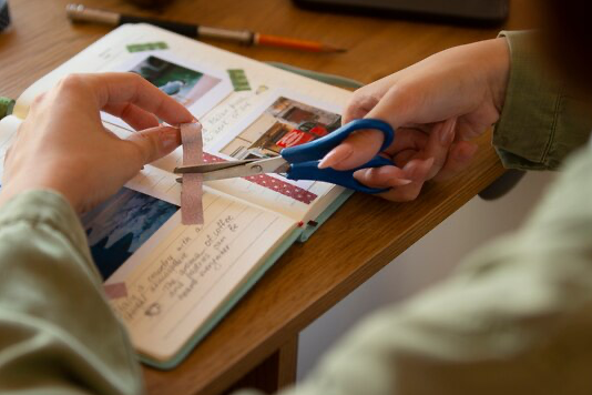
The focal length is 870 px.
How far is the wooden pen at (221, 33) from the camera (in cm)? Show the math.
Edge pixels: (66, 12), (337, 53)
True size across the view ≈ 32.1 cm
Apparent size = √((337 − 66)² + (53 − 12)²) = 274 px
Depth = focal length × true size / apparent size = 870 × 32.1 / 274 = 101.9 cm
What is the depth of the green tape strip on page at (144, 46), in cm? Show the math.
Edge pixels: (126, 48), (167, 44)
True size across the view ≈ 4.6 cm
Apparent size = √((167 − 126)² + (48 − 44)²) = 41 px
Depth = focal length × true size / apparent size = 870 × 4.6 / 41 = 97.6 cm
